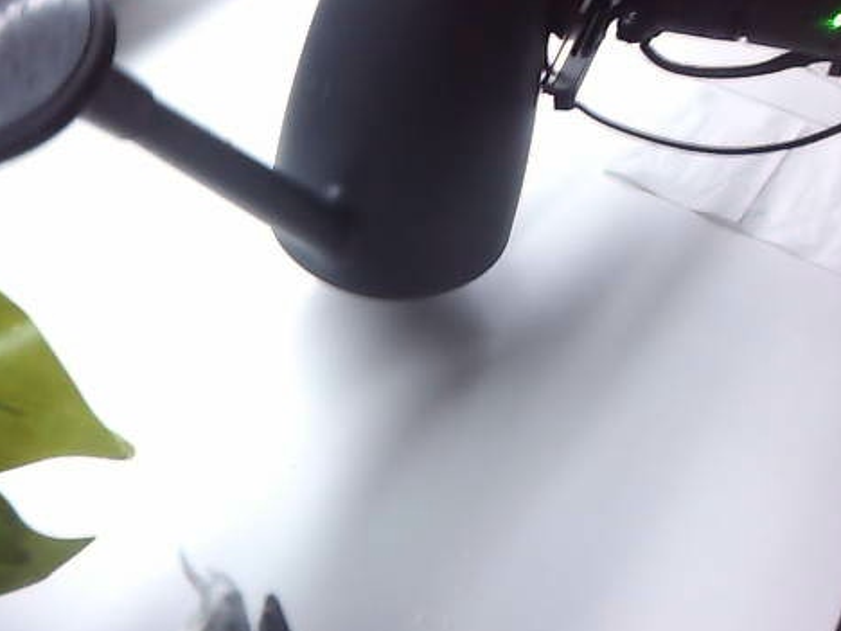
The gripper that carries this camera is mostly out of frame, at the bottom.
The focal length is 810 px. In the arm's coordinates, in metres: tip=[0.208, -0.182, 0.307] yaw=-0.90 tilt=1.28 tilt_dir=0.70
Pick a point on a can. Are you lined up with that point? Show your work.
Can: pixel (426, 83)
Spot straight below the gripper: below the picture
Gap right in the picture ≈ 0.041 m
Gap up in the picture ≈ 0.271 m
Picture right, in the arm's axes = (cos(yaw), sin(yaw)) = (cos(-0.90), sin(-0.90)) = (0.622, -0.783)
Picture up, in the arm's axes = (-sin(yaw), cos(yaw)) = (0.783, 0.622)
Move = gap right × picture right + gap up × picture up = 0.041 × (0.622, -0.783) + 0.271 × (0.783, 0.622) = (0.238, 0.136) m
New position = tip + move = (0.208, -0.182) + (0.238, 0.136) = (0.446, -0.046) m
Length of the move = √(0.238² + 0.136²) = 0.274 m
Lined up (within 0.02 m)? 0.274 ≥ 0.02, so no
